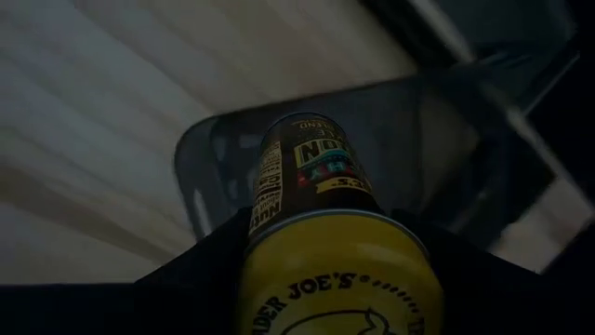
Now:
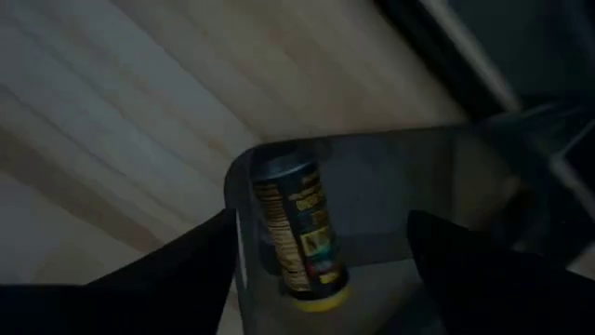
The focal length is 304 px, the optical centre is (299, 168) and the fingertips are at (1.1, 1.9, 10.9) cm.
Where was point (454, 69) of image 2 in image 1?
[403, 17]
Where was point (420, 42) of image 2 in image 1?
out of view
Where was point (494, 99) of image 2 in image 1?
[447, 49]
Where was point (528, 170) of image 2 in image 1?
[484, 119]
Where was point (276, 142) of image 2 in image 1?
[233, 112]
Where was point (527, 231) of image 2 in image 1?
[490, 182]
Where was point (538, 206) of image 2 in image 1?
[499, 156]
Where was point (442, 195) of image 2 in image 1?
[408, 153]
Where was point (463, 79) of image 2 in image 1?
[413, 28]
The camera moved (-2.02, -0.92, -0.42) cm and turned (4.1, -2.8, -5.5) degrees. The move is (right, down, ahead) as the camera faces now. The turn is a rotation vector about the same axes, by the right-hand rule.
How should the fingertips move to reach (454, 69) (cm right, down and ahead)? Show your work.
Match in image 1: (403, 17)
Lens distortion: small
Corrected for the turn = (403, 17) rotated by (-4.1, 2.8, 5.5) degrees = (429, 52)
Parallax in x = 429 - 454 = -25 px
Pixels from centre = 429 - 299 = 130 px
Depth = (focal length * move right - pixels from centre * move ahead) / parallax = (304 * (-2.02) - 130 * (-0.42)) / (-25) = (-614.08 - (-54.6)) / (-25) = -559.48 / (-25) = 22.4 cm
Right of the camera = (x - centre x) * depth / focal length = (454 - 299) * 22.4 / 304 = 11.4 cm
Down from the camera = (y - centre y) * depth / focal length = (69 - 168) * 22.4 / 304 = -7.3 cm
Offset = (right, down, depth) - fingertips = (11.4, -7.3, 22.4) - (1.1, 1.9, 10.9) = (10.3, -9.2, 11.5) cm
Between the fingers? no
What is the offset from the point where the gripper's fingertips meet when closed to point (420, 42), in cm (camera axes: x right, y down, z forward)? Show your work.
Match in image 1: out of view, so can't triangulate
Estimated depth ~ 23.0 cm
Right of the camera ~ 9.3 cm
Down from the camera ~ -9.7 cm
Offset = (right, down, depth) - fingertips = (9.3, -9.7, 23.0) - (1.1, 1.9, 10.9) = (8.2, -11.6, 12.1) cm
Between the fingers? no
